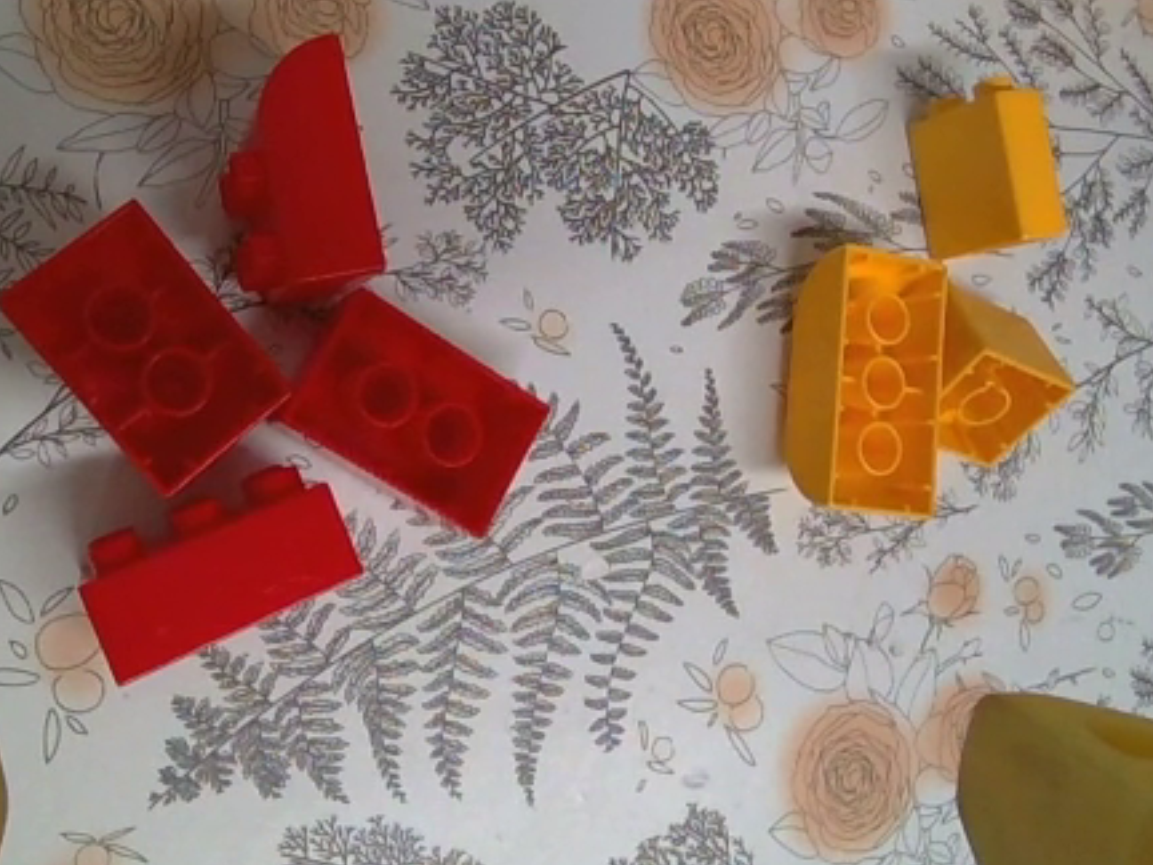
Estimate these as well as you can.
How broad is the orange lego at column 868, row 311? 37 millimetres
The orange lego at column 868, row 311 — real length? 63 millimetres
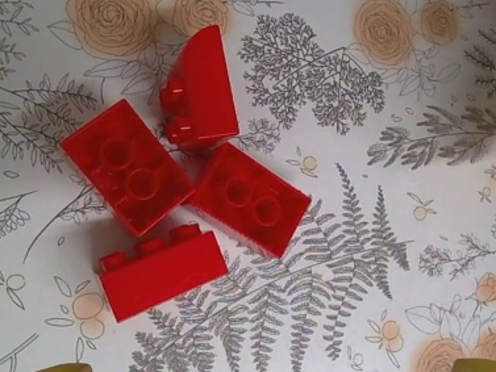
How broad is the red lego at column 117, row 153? 31 millimetres
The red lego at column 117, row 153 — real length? 48 millimetres
